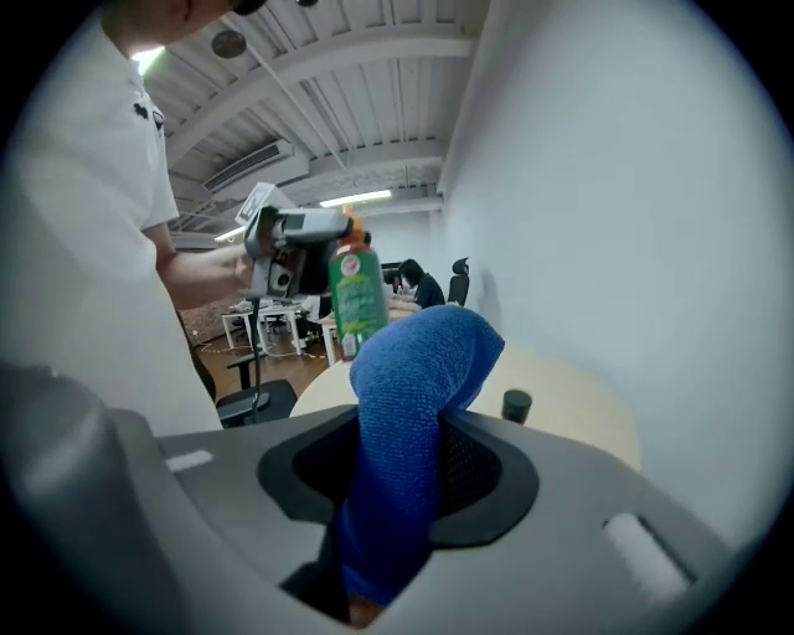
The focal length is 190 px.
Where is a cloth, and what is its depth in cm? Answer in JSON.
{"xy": [428, 365], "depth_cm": 8.6}
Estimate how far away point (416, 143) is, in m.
2.08
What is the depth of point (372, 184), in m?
3.24
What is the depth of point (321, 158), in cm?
221.9
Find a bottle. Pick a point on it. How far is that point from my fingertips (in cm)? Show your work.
Where the fingertips would meet: pixel (386, 402), depth ≈ 10.7 cm
Bottle: pixel (354, 266), depth ≈ 16.8 cm
Forward = object depth − fingertip depth = 16.8 − 10.7 = 6.1 cm
Right of the fingertips ≈ -3.4 cm
Down from the fingertips ≈ -9.8 cm
Total distance = √(forward² + right² + down²) = √(6.1² + (-3.4)² + (-9.8)²) = 12.0 cm
